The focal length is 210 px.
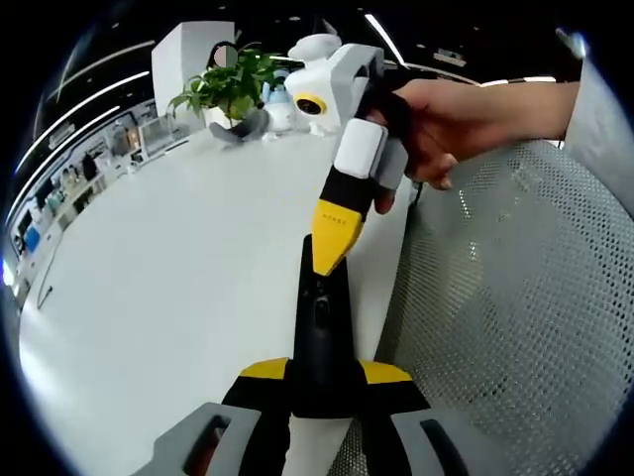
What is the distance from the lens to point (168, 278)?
0.562 ft

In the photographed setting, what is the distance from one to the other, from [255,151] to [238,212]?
263 millimetres

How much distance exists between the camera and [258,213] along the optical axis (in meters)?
0.241

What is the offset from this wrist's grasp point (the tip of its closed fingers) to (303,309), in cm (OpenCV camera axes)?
(-1.4, -1.5, 1.1)

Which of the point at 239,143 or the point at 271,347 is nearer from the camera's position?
the point at 271,347

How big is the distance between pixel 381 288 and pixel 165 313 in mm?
196

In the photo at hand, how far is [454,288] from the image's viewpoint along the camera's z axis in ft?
0.474

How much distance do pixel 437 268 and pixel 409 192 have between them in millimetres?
146

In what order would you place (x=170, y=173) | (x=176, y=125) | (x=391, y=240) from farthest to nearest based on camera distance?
(x=176, y=125)
(x=170, y=173)
(x=391, y=240)

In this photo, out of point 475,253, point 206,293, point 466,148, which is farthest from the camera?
point 206,293

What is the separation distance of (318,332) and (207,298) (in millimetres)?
106

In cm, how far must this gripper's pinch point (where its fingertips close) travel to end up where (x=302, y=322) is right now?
1.7

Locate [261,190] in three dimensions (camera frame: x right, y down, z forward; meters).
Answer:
(-0.097, -0.093, 0.281)

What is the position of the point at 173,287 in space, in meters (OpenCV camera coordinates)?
(-0.153, 0.031, 0.164)

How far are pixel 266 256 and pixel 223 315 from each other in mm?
70

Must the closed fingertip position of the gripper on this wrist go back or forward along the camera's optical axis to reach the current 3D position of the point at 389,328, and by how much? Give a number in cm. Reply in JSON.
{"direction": "forward", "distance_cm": 2.5}

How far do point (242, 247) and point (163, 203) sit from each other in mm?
239

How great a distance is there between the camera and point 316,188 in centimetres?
28.0

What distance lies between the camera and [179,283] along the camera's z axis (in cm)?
16.8

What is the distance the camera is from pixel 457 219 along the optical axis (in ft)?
0.563

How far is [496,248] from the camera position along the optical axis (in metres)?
0.119

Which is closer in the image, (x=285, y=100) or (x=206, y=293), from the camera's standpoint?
(x=206, y=293)

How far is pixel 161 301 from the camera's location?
0.496 feet

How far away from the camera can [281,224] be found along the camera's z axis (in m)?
0.226

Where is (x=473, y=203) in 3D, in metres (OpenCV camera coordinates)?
(0.134, -0.048, 0.157)

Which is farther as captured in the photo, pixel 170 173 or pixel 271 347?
pixel 170 173

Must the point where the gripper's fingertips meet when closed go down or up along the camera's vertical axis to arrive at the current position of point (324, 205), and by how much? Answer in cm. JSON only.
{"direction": "up", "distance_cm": 7.8}
